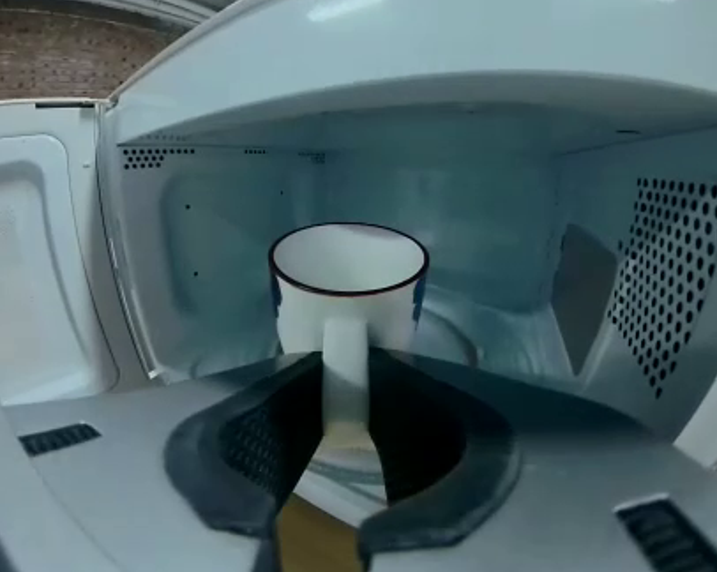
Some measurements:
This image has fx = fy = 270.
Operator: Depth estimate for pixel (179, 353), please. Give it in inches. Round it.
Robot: It's roughly 9 inches from the lens.
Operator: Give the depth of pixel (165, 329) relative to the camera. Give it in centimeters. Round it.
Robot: I'd estimate 21 centimeters.
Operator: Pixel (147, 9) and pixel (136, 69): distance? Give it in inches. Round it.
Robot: Around 24 inches, point to point.
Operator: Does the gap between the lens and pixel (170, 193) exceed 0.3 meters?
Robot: No.
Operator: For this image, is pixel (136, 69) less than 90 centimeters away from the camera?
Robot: No.
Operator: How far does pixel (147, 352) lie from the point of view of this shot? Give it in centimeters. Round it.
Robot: I'd estimate 20 centimeters.
